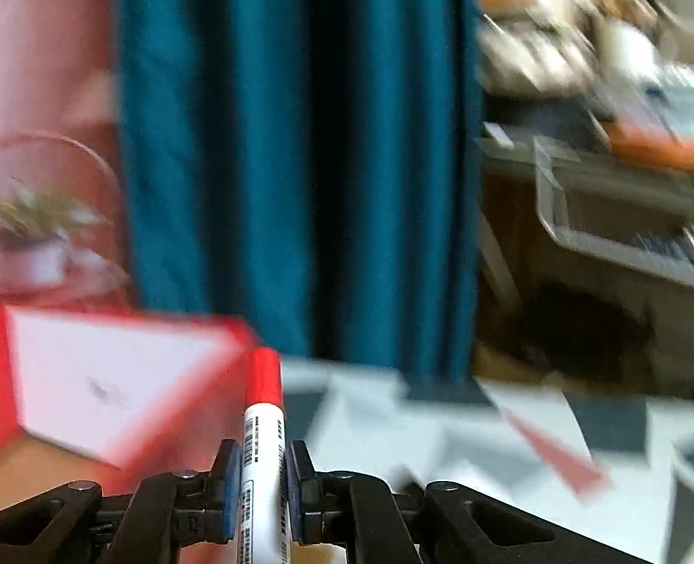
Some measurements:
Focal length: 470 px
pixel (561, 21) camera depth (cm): 66.3
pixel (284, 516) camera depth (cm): 10.4
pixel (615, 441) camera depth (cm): 38.9
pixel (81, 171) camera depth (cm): 92.2
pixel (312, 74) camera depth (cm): 48.6
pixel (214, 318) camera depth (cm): 57.7
